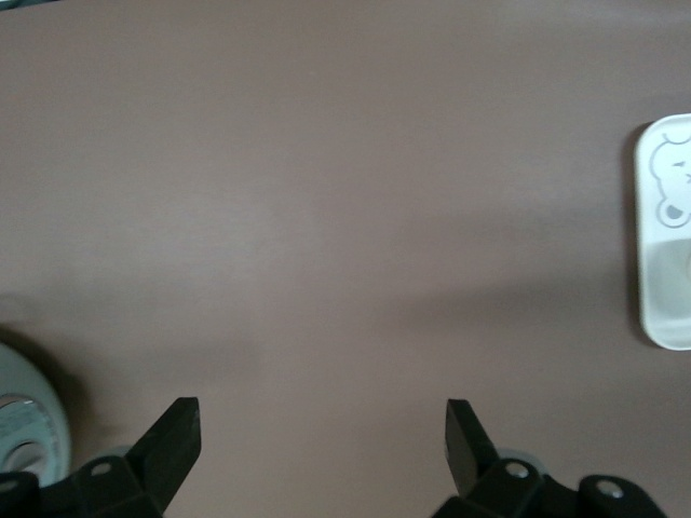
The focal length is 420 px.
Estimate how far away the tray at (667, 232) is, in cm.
39.8
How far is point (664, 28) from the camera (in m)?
0.39
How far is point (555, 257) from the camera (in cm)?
41.0
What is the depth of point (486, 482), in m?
0.10
